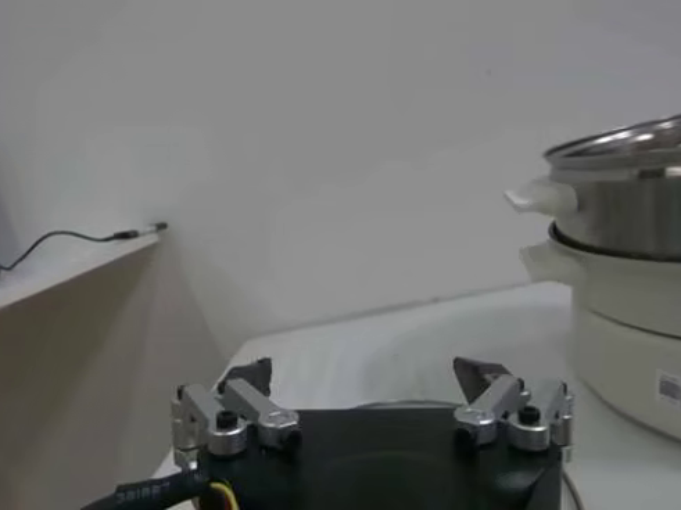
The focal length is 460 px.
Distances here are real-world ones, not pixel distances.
Measured point to point, the spot at pixel (502, 248) and the spot at pixel (242, 164) are 16.6 inches apart.
Out of the spot at pixel (659, 115) and the spot at pixel (99, 452), the one further from the camera is the spot at pixel (99, 452).
Judging by eye, the spot at pixel (502, 248) is 27.5 inches from the camera.
In this image, the depth of the spot at pixel (649, 219) is roughly 11.6 inches.
For the spot at pixel (623, 229) versus the spot at pixel (71, 244), closer to the camera is the spot at pixel (623, 229).
